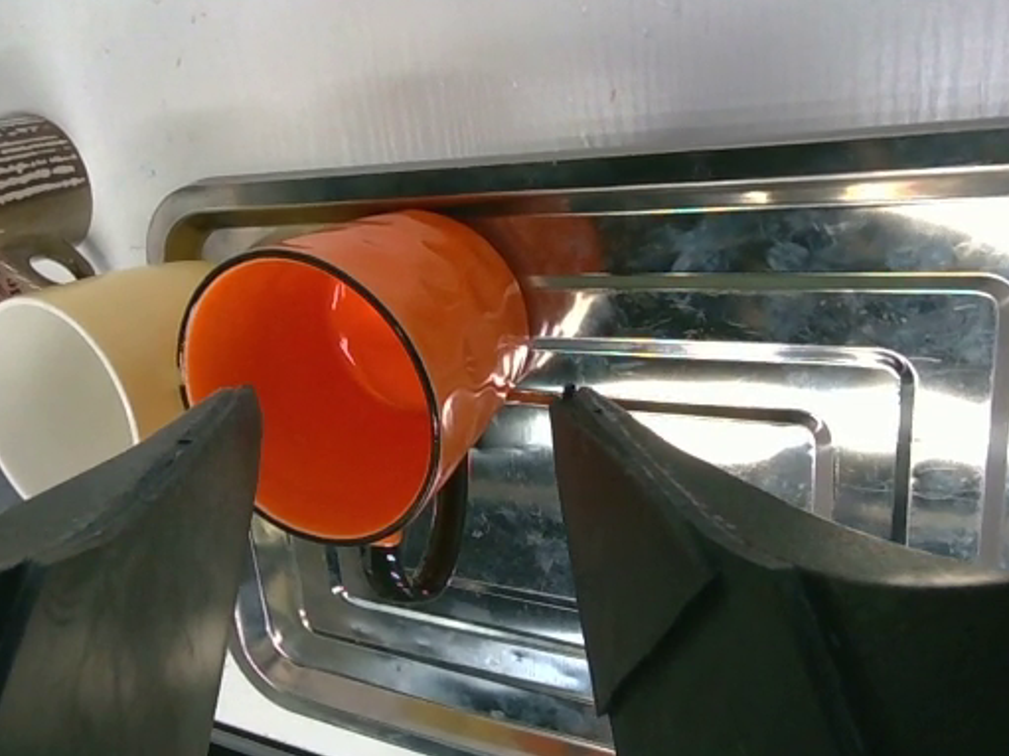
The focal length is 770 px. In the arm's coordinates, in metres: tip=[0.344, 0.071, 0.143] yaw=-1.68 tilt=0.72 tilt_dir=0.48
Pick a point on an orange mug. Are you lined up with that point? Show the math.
Orange mug: pixel (352, 362)
Where the gripper would land if lowered straight down: (576, 264)
Gap right in the image ≈ -0.083 m
Gap up in the image ≈ -0.046 m
Image right, in the arm's axes = (cos(yaw), sin(yaw)) = (cos(-1.68), sin(-1.68)) = (-0.109, -0.994)
Image up, in the arm's axes = (-sin(yaw), cos(yaw)) = (0.994, -0.109)
Move = gap right × image right + gap up × image up = -0.083 × (-0.109, -0.994) + (-0.046) × (0.994, -0.109) = (-0.037, 0.088) m
Target = tip + move = (0.344, 0.071) + (-0.037, 0.088) = (0.307, 0.159) m
Length of the move = √((-0.037)² + 0.088²) = 0.095 m
Lined up (within 0.02 m)? 0.095 ≥ 0.02, so no
